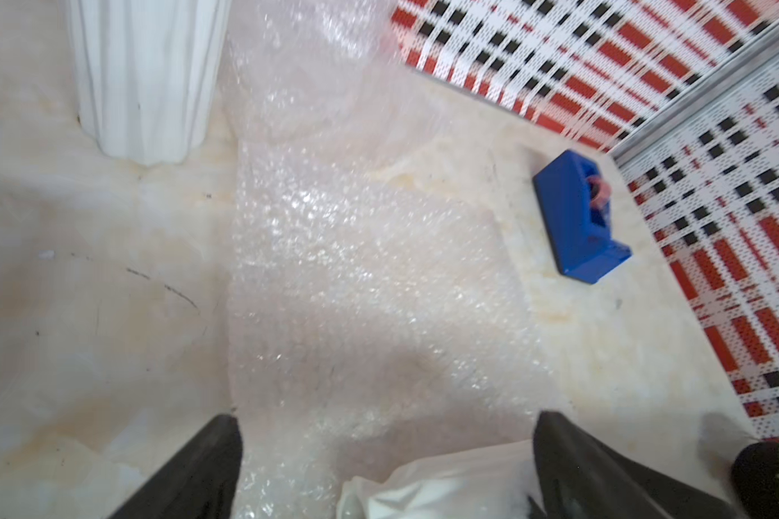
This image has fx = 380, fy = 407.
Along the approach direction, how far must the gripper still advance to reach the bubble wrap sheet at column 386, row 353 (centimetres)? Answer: 15.7 centimetres.
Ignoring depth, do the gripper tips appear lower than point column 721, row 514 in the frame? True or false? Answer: False.
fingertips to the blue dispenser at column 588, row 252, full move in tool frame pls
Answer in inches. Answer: Right by 9.3 inches, down by 5.6 inches and forward by 12.4 inches.
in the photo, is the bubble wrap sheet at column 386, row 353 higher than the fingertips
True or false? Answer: True.
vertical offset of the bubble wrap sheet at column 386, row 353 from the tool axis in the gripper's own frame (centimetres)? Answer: Down by 13.2 centimetres.
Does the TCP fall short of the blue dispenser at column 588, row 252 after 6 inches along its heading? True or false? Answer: True.
